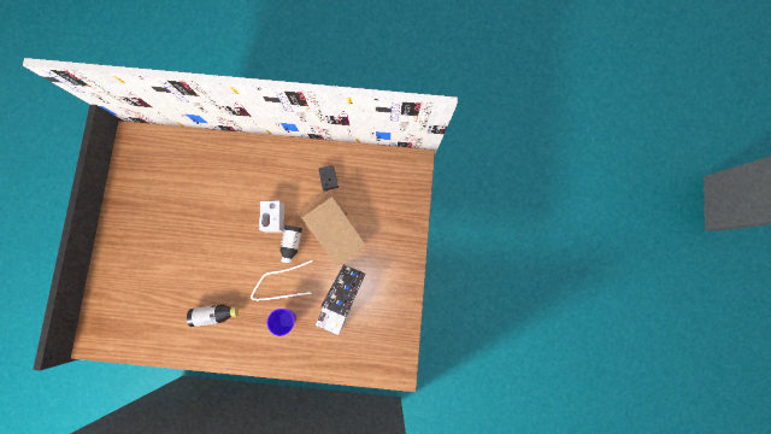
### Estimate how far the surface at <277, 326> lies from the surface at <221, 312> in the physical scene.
roughly 0.170 meters

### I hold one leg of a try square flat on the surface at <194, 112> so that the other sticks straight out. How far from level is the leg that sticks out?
roughly 0 deg

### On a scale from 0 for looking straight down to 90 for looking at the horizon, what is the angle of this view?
roughly 8 deg

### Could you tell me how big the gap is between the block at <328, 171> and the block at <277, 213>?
roughly 0.134 meters

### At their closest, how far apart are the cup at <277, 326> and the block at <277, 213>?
roughly 0.233 meters

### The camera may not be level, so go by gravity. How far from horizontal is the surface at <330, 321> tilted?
roughly 0 deg

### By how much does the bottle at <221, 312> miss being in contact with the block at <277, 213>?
roughly 0.240 meters

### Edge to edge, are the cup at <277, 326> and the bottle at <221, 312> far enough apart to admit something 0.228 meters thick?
nope

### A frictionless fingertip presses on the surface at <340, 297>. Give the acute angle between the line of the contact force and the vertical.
roughly 47 deg

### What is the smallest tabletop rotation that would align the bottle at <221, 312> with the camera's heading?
roughly 80 deg

